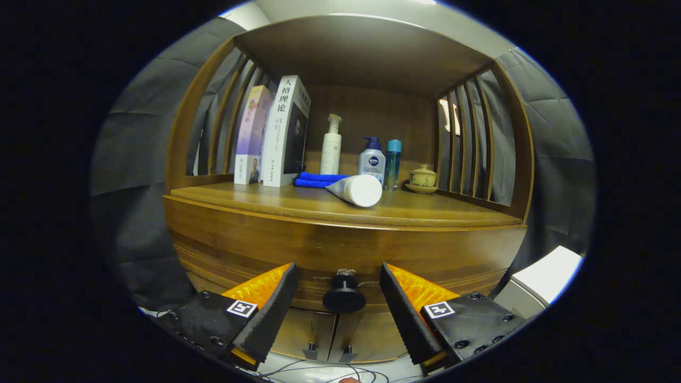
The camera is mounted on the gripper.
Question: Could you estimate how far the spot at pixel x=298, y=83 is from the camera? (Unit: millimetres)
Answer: 279 millimetres, roughly.

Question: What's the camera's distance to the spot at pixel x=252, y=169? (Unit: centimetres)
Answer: 31.6 centimetres from the camera.

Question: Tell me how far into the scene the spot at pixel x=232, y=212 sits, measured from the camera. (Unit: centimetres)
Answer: I'd say 14.7 centimetres.

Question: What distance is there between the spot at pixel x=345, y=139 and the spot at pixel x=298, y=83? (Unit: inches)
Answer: I'd say 9.4 inches.

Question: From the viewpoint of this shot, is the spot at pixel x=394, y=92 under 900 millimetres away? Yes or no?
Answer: Yes.

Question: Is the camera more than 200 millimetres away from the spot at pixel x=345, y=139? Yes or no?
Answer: Yes.

